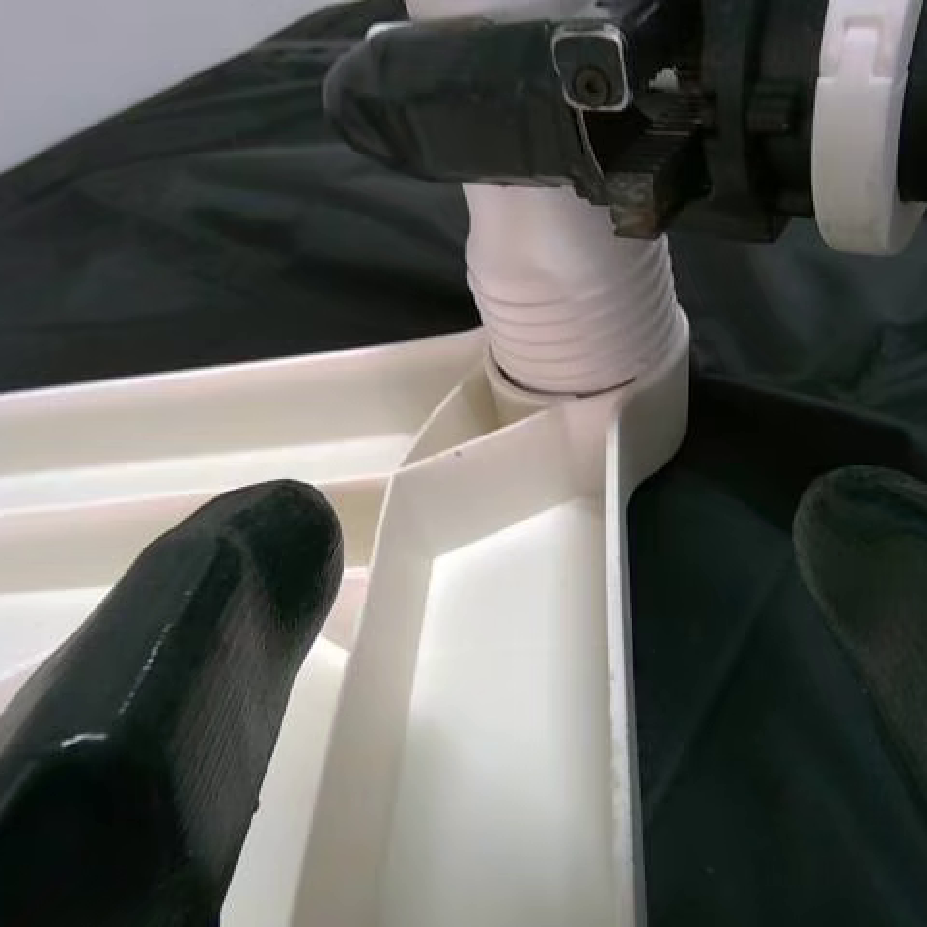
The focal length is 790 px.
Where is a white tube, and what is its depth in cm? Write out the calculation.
Position in the image: (578, 308)
Endpoints: (474, 289), (673, 289)
Apparent size = 673 - 474 = 199 px
Real size ~ 5.3 cm
Distance = focal length * real size / apparent size = 790 * 5.3 / 199 = 21.0 cm
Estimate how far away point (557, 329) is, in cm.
20.6
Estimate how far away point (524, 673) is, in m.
0.191
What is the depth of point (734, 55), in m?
0.121
